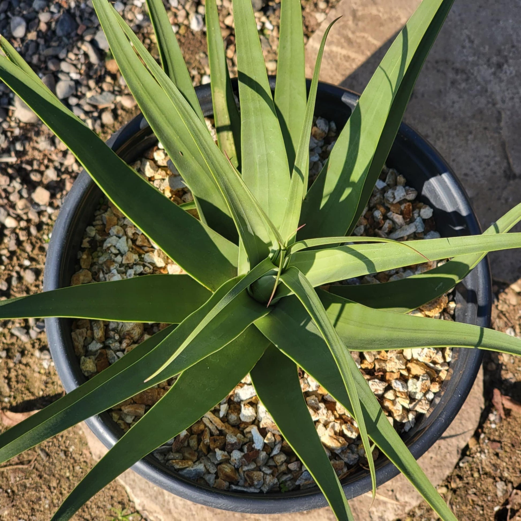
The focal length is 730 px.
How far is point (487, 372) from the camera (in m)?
0.741
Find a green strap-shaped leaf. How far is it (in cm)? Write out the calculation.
Position in the image: (165, 119)
Endpoints: (101, 0), (232, 240)
Size in pixels = √((232 − 101)² + (240 − 0)²) = 273 px
Actual size ≈ 19.5 cm
Distance from the camera = focal length × actual size ÷ size in pixels = 730 × 19.5 ÷ 273 = 52.1 cm
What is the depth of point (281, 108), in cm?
55.8
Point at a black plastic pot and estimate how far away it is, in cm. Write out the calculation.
Position in the image: (447, 222)
Endpoints: (47, 331), (487, 281)
Size in pixels = √((487 − 47)² + (331 − 281)²) = 443 px
Actual size ≈ 36.1 cm
Distance from the camera = focal length × actual size ÷ size in pixels = 730 × 36.1 ÷ 443 = 59.5 cm
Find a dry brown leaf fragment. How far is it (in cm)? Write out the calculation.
Position in the image: (498, 403)
Endpoints: (494, 388), (502, 419)
Size in pixels = √((502 − 494)² + (419 − 388)²) = 32 px
Actual size ≈ 3.2 cm
Distance from the camera = focal length × actual size ÷ size in pixels = 730 × 3.2 ÷ 32 = 73.0 cm
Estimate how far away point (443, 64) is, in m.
0.764
